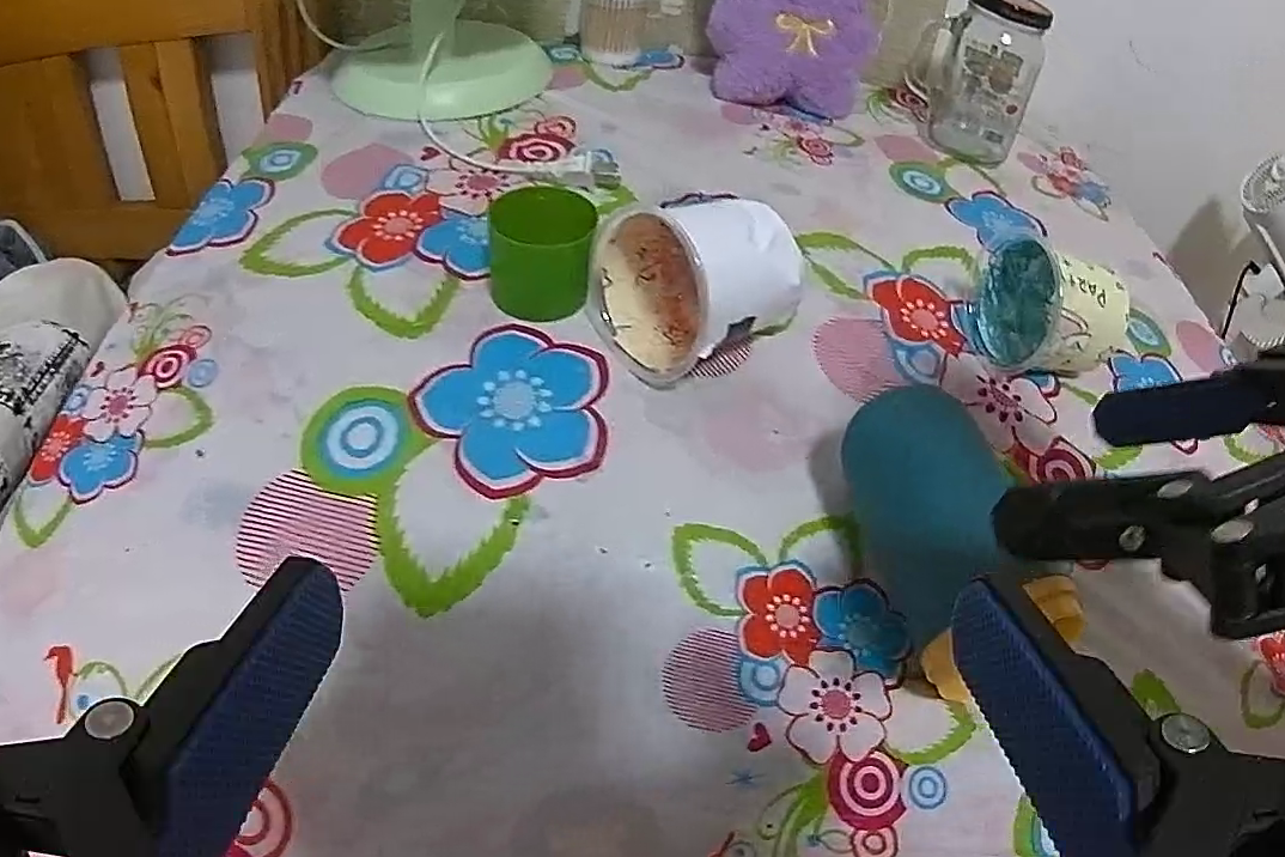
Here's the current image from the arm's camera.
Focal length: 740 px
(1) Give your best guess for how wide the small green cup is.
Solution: roughly 0.045 meters
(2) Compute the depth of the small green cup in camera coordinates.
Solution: roughly 0.332 meters
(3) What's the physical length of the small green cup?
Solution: roughly 0.068 meters
